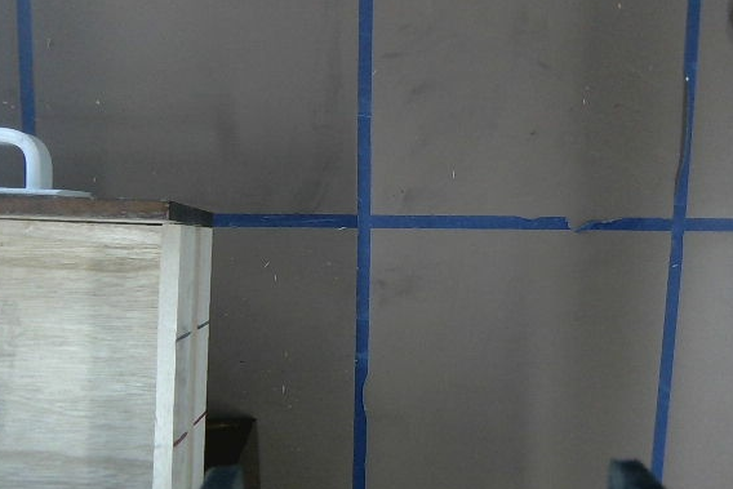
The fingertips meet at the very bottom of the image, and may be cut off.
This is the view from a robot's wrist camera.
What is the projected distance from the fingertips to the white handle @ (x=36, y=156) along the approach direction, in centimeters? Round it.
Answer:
14 cm
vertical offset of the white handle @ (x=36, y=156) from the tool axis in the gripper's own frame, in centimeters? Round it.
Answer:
9 cm up
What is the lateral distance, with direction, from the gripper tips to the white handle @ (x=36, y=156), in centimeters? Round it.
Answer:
18 cm left
